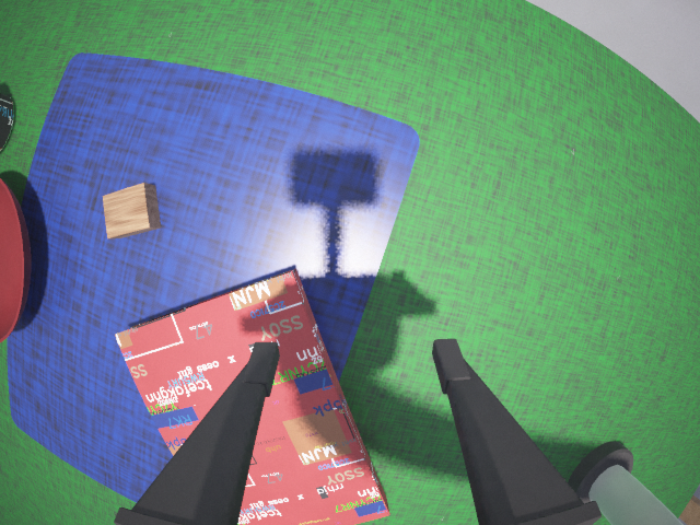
approach-axis distance from the fingertips to the surface at (41, 70): 0.190 metres
lateral gap from the jaws to the book: Left: 0.041 metres
the block offset from gripper (L/R): Left: 0.167 metres
alignment offset from the tool axis to the surface at (41, 70): Left: 0.334 metres and up: 0.174 metres
the surface at (584, 304) from gripper fingertips: 0.248 metres
